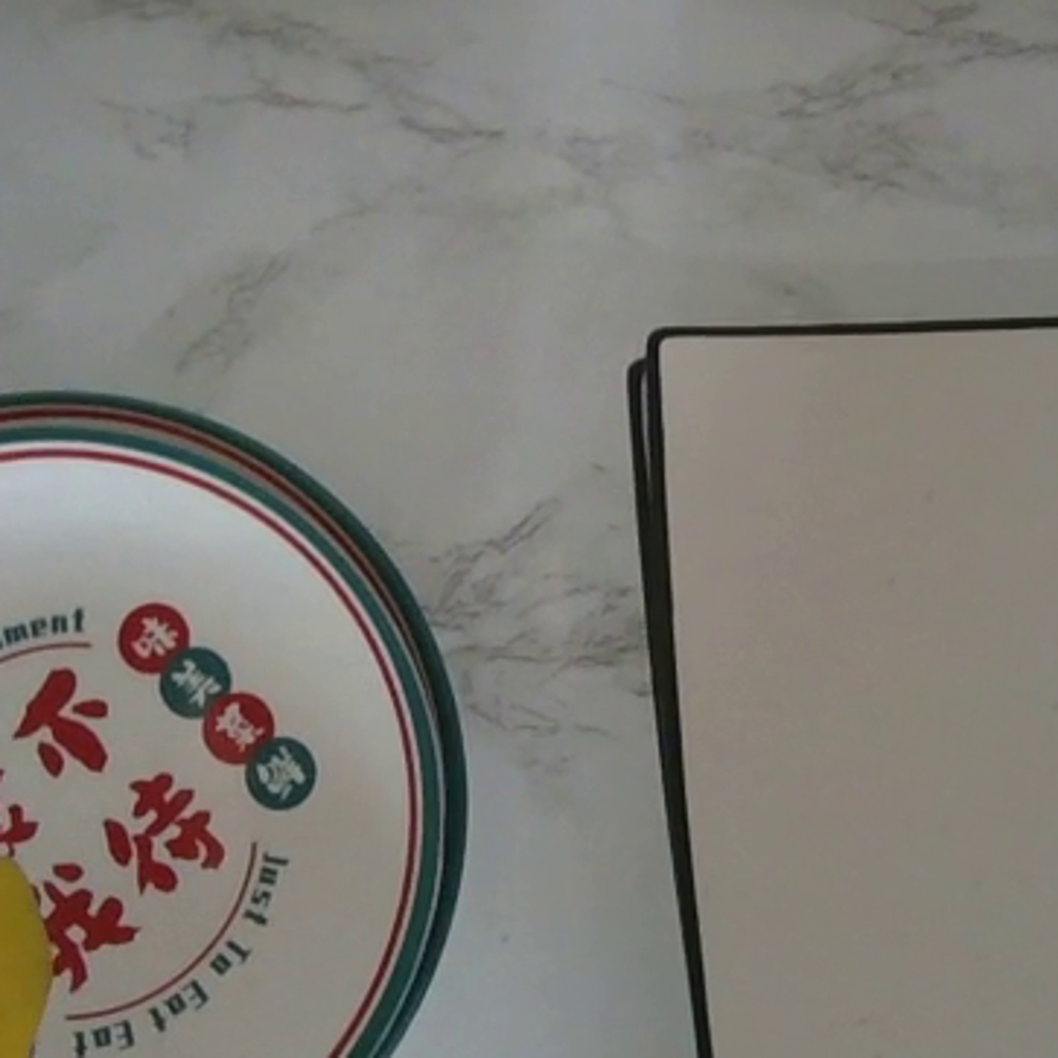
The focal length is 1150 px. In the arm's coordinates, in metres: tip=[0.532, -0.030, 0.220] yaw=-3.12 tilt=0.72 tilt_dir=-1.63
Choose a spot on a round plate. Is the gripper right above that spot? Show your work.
Round plate: at (30, 814)
Spot straight below the gripper: (565, 844)
Error right in the picture: about -0.124 m
Error up in the picture: about 0.006 m
Picture right, in the arm's axes = (cos(yaw), sin(yaw)) = (cos(-3.12), sin(-3.12)) = (-1.000, -0.022)
Picture up, in the arm's axes = (-sin(yaw), cos(yaw)) = (0.022, -1.000)
Move = error right * picture right + error up * picture up = -0.124 * (-1.000, -0.022) + 0.006 * (0.022, -1.000) = (0.124, -0.003) m
Target = tip + move = (0.532, -0.030) + (0.124, -0.003) = (0.656, -0.033) m
Distance to move = sqrt(0.124^2 + (-0.003)^2) = 0.124 m
Lined up (within 0.02 m)? 0.124 >= 0.02, so no
